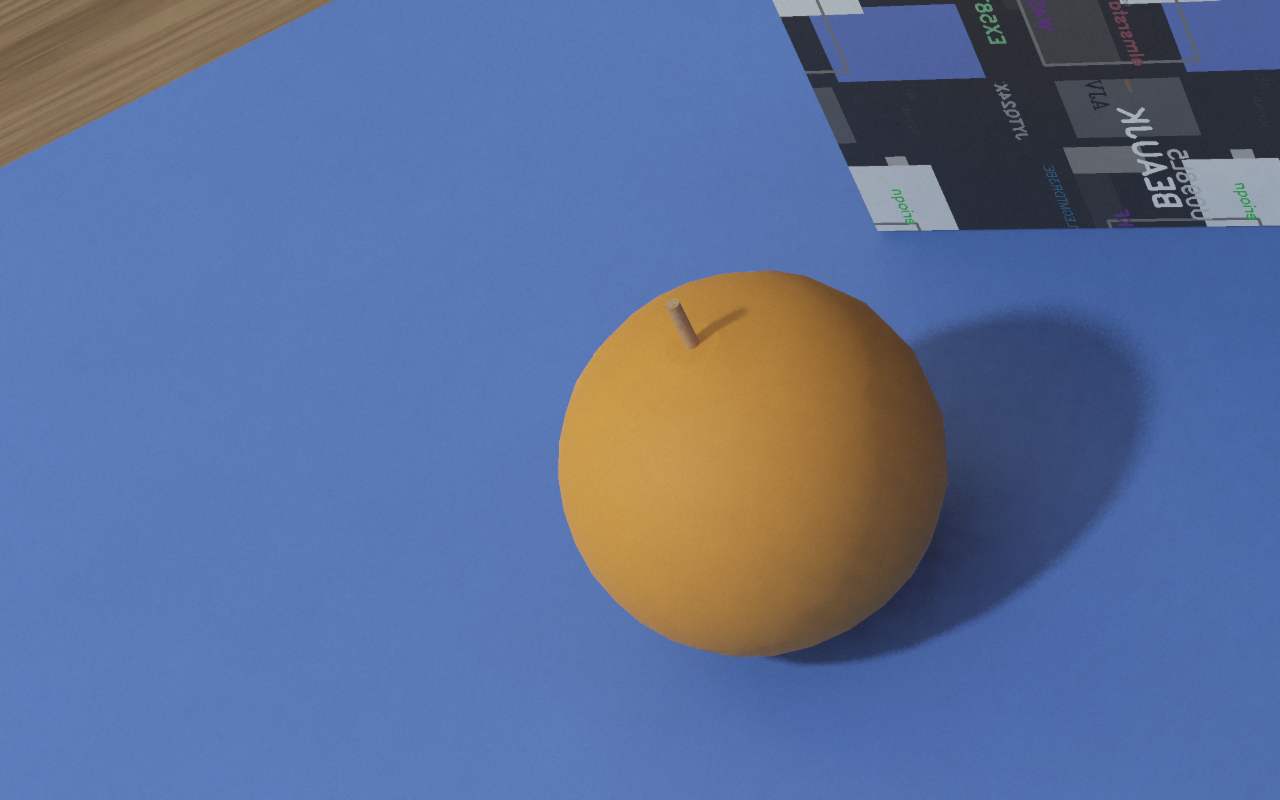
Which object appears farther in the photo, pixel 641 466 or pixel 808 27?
pixel 808 27

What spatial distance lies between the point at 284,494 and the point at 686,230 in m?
0.09

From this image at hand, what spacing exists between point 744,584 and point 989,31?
119mm

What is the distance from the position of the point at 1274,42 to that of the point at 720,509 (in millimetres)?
132

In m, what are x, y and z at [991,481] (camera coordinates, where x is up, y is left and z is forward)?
(-0.015, -0.063, 0.863)

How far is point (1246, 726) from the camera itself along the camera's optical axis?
0.80m

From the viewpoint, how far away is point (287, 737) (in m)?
0.88

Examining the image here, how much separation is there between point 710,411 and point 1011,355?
9.2 cm

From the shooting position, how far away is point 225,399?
3.123 ft

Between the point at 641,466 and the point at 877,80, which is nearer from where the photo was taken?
the point at 641,466

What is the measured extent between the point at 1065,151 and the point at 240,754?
0.19 meters

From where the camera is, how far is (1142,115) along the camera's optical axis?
0.87 m

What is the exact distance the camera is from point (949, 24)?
86.5 centimetres

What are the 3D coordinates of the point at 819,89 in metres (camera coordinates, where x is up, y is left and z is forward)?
(0.058, -0.033, 0.890)

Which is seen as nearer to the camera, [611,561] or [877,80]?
[611,561]

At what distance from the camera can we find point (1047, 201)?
0.90 meters

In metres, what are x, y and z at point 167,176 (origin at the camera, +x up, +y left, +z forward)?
(0.047, 0.099, 1.007)

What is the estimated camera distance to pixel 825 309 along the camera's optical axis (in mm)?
825

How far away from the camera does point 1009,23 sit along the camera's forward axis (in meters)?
0.86

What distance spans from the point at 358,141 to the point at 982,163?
0.16 meters

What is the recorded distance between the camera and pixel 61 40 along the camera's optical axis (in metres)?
2.22
